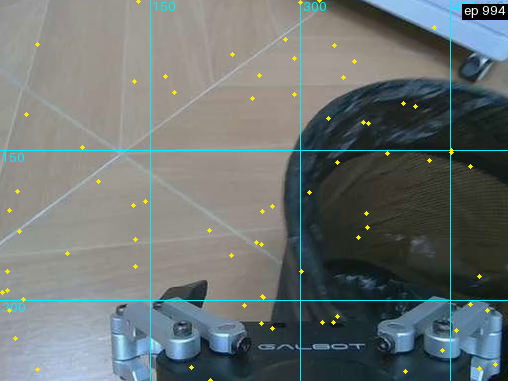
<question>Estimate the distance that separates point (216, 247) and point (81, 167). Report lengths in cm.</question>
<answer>21.7 cm</answer>
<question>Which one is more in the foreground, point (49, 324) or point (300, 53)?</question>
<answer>point (49, 324)</answer>
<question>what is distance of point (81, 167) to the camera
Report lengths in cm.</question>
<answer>53.3 cm</answer>
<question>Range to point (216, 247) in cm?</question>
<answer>47.7 cm</answer>
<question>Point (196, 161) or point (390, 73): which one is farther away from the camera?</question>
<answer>point (390, 73)</answer>
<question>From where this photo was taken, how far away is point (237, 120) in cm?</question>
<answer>61.3 cm</answer>
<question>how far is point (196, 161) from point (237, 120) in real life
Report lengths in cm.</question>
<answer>10.6 cm</answer>
